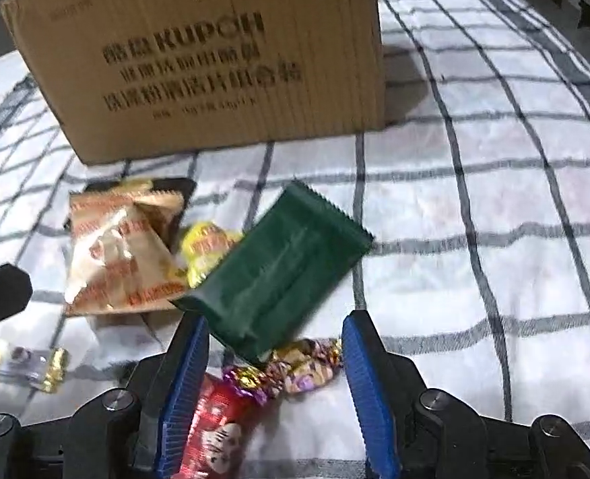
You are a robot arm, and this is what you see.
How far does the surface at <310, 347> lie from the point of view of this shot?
16.2 cm
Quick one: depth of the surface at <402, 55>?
32.8 cm
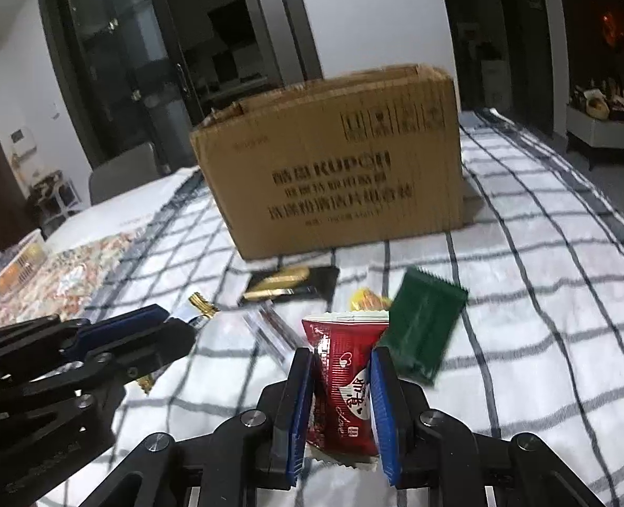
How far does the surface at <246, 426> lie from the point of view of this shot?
7.4 cm
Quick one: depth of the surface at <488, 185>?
35.0 cm
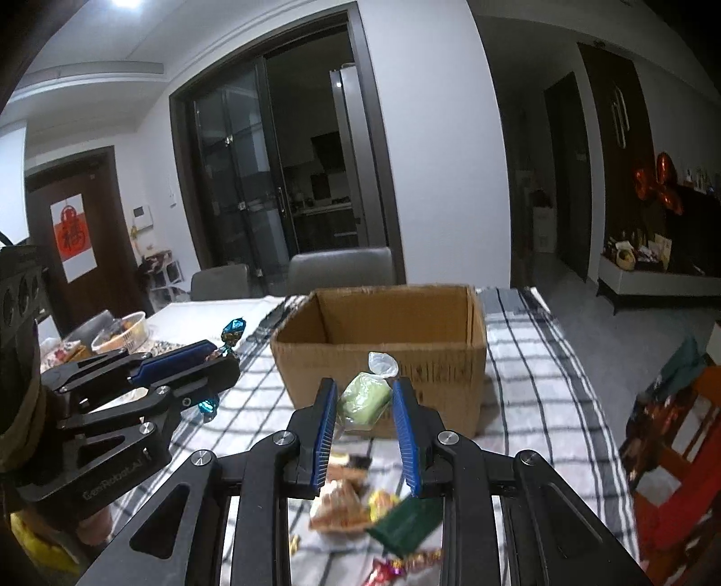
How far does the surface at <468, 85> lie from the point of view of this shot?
95.5 cm
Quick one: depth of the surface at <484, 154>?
111.6 cm
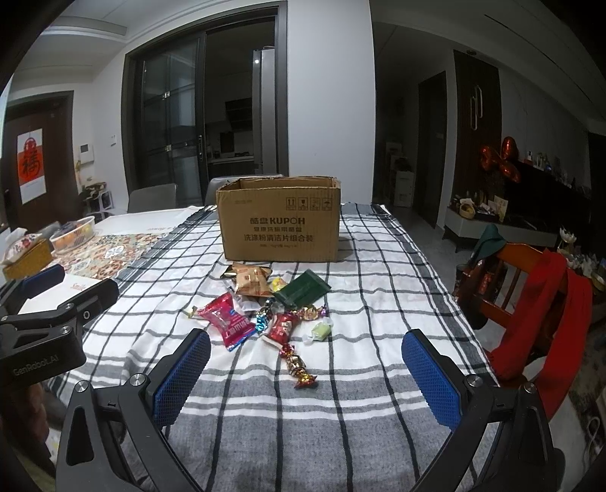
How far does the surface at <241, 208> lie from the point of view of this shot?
41.5 cm
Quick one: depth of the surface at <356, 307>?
34.4 cm
